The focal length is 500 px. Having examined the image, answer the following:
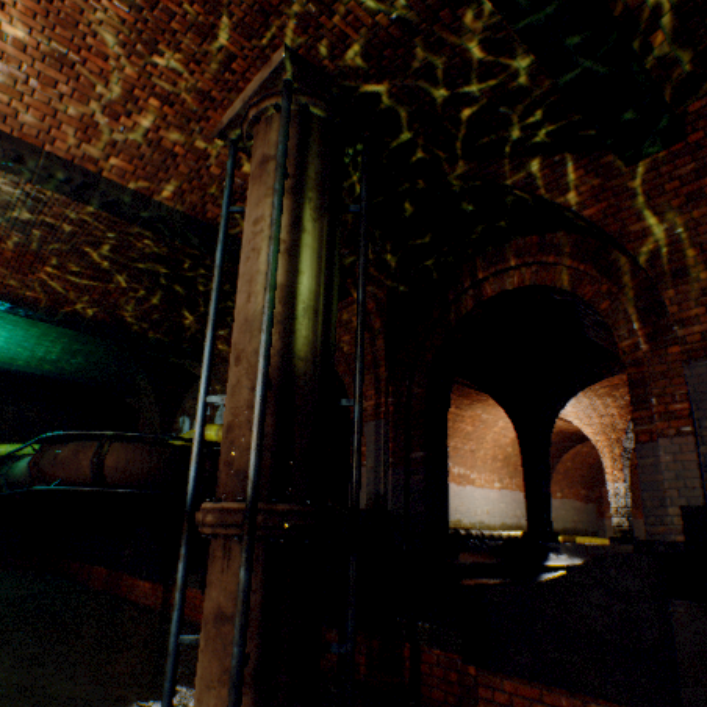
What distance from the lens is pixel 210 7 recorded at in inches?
183

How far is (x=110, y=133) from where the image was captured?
19.1 feet

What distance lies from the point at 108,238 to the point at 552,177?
21.7ft

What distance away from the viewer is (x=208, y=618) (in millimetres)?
3851

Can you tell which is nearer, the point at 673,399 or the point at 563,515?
the point at 673,399

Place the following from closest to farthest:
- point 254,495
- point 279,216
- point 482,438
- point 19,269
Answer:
point 254,495 → point 279,216 → point 19,269 → point 482,438

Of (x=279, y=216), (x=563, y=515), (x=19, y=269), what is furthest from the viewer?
(x=563, y=515)

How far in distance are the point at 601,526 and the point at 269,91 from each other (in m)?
25.5

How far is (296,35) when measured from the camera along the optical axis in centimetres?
486

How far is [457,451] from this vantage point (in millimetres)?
17842

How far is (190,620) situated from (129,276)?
6305 mm

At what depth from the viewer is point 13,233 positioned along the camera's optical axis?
8.17 m

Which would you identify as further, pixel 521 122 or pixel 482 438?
pixel 482 438

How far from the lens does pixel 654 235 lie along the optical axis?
19.1 feet

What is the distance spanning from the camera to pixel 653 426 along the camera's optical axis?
5804mm

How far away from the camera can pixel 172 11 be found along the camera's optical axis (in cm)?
471

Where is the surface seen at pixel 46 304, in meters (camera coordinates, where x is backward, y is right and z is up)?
(-9.94, -6.14, 0.93)

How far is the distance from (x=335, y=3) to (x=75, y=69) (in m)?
2.72

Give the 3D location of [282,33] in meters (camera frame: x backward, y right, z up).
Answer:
(-4.85, -0.67, 2.93)

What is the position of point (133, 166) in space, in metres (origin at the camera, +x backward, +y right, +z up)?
(-6.23, -2.69, 2.24)

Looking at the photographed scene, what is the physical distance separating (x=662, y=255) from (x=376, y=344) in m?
4.51

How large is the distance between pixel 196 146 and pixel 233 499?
4.27 meters
